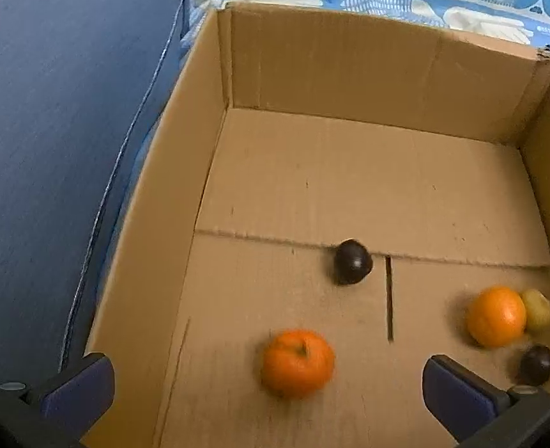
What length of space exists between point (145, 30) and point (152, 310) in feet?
0.887

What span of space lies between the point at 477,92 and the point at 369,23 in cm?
10.7

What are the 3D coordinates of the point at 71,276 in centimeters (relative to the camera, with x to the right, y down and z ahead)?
(-12.2, 3.1, 26.5)

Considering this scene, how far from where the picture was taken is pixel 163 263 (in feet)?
0.840

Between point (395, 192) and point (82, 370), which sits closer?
point (82, 370)

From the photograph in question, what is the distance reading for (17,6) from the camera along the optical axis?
0.291 m

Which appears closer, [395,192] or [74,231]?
[74,231]

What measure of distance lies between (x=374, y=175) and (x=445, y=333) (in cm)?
13.6

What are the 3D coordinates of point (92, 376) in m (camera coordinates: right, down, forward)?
(-0.050, 0.042, 0.119)

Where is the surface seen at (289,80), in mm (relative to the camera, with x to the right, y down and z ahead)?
(11, -115, 370)

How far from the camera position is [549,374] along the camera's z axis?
25.1 cm

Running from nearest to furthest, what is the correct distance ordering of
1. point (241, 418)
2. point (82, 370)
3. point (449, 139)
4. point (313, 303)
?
1. point (82, 370)
2. point (241, 418)
3. point (313, 303)
4. point (449, 139)

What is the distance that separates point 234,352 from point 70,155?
15.5cm

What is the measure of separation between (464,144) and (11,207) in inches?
13.71

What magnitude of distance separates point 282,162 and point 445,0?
0.397 meters

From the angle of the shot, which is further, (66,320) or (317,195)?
(317,195)

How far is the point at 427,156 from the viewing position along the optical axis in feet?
1.229

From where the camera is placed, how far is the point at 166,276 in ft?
0.866

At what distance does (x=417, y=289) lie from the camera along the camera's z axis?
30.5cm

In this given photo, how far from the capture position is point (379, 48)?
0.337 meters

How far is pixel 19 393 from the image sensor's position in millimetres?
90

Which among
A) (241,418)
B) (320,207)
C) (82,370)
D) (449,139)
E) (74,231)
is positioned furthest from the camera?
(449,139)

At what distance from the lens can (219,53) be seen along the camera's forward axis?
348 millimetres
